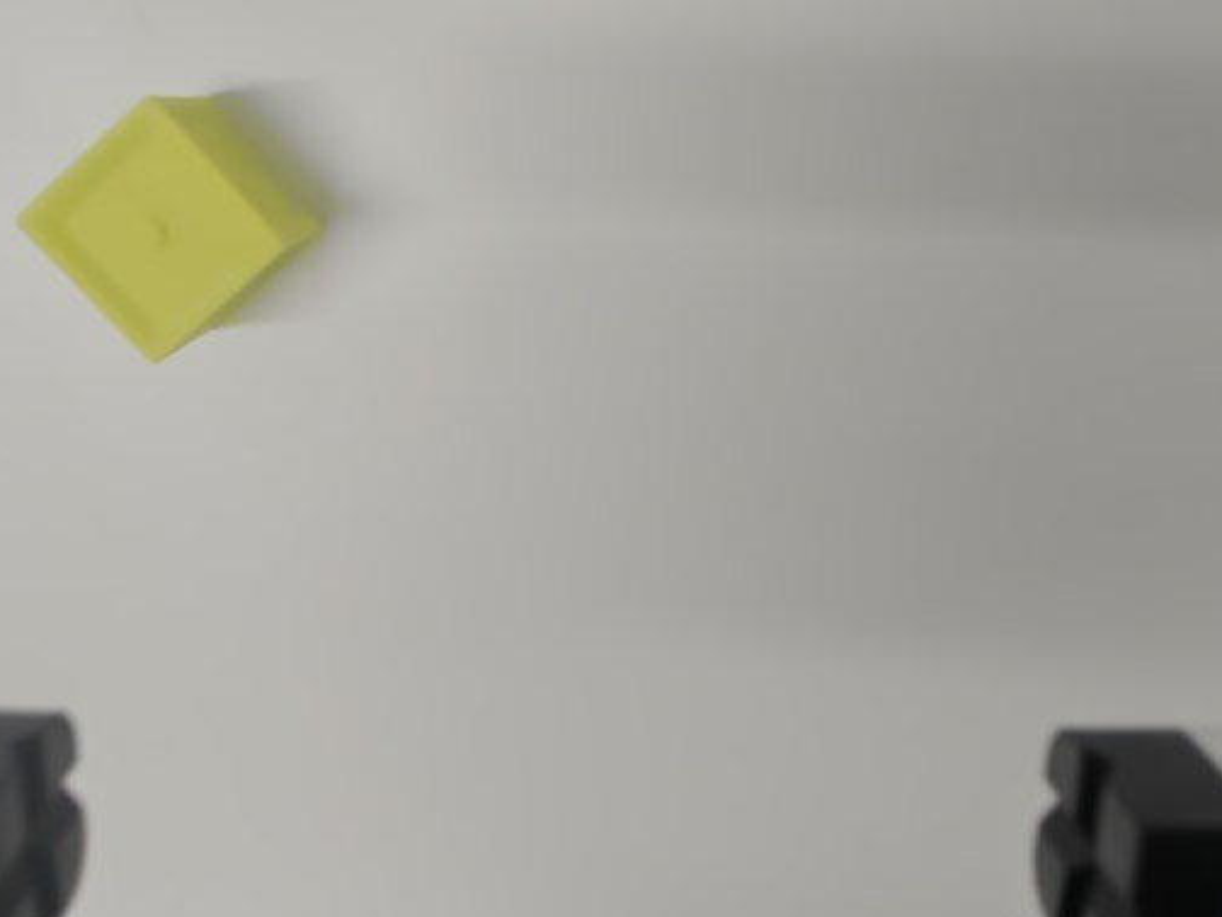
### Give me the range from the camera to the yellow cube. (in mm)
349 mm

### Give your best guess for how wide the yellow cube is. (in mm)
70 mm

